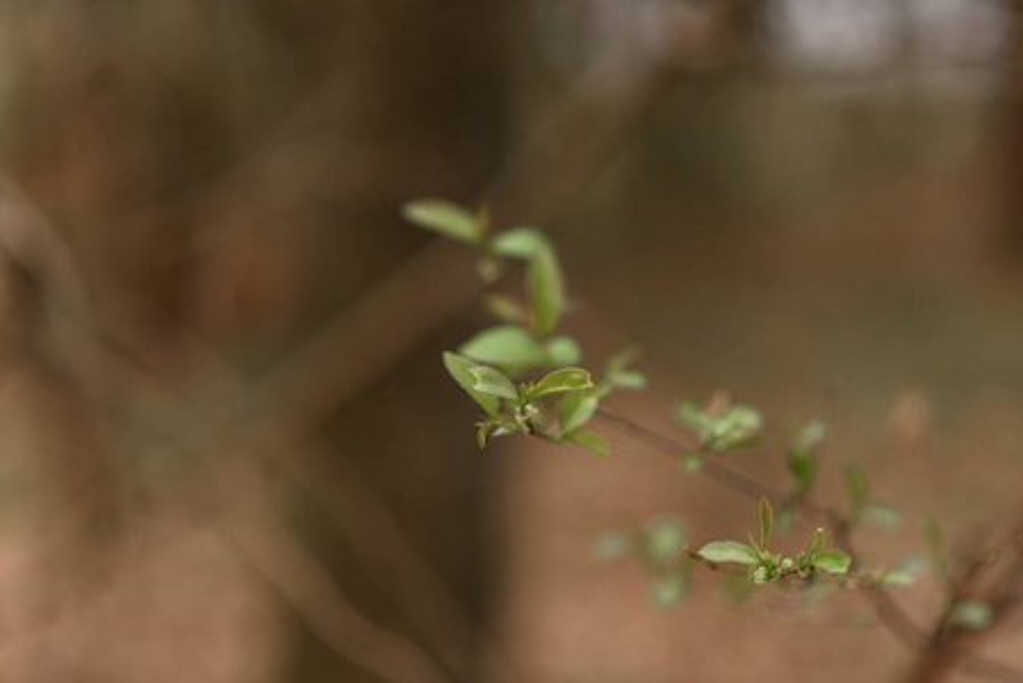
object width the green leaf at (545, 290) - 1.0 cm
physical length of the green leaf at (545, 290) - 2.5 cm
